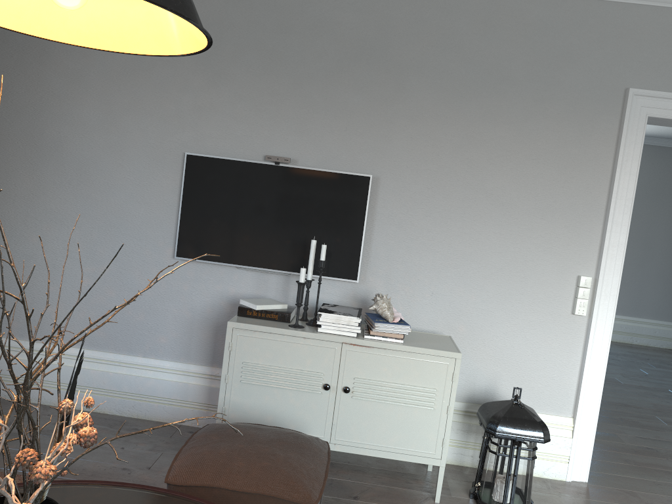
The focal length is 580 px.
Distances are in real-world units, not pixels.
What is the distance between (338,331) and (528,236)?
1.22m

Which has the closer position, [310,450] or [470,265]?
[310,450]

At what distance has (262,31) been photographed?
3.25 m

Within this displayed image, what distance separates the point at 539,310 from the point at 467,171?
0.88 m

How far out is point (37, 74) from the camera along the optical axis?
3.34 m

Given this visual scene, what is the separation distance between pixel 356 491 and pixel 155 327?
1.47m

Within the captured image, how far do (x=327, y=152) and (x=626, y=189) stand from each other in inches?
65.0

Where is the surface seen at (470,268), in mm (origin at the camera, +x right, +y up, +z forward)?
(759, -115, 3276)

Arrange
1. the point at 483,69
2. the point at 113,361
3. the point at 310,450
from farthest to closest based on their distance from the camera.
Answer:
the point at 113,361
the point at 483,69
the point at 310,450

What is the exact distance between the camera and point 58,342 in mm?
3454

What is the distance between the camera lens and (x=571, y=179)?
126 inches

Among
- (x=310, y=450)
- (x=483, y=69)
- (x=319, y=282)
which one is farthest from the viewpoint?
(x=483, y=69)

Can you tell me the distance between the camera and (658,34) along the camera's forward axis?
3.13 metres

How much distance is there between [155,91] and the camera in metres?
3.31

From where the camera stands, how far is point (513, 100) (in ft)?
10.5

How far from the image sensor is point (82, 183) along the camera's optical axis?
338 cm

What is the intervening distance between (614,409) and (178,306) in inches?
142

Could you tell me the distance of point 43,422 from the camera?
10.5 ft

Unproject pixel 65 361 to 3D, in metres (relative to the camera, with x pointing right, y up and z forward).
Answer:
(-1.59, -0.67, 3.44)

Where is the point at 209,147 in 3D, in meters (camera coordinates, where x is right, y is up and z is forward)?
(-0.72, 0.57, 3.32)

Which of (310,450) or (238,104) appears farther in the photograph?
(238,104)

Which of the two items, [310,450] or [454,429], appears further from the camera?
[454,429]

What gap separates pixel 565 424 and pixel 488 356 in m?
0.57
